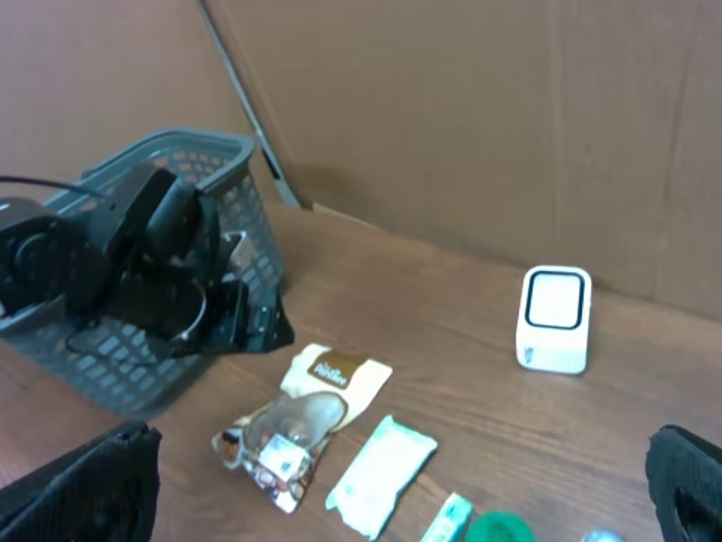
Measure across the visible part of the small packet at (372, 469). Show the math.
Actual size: about 6.9 cm
Endpoints: (355, 459), (402, 489)
Size in pixels = sqrt((402 - 355)^2 + (489 - 459)^2) = 56 px
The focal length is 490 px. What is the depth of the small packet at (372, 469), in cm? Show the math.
Depth = focal length * actual size / size in pixels = 490 * 6.9 / 56 = 60.4 cm
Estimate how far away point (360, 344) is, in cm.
76.8
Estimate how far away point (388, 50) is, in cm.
70.9
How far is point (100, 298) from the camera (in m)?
0.363
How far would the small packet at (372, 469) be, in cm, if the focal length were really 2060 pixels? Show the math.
Depth = focal length * actual size / size in pixels = 2060 * 6.9 / 56 = 253.8 cm
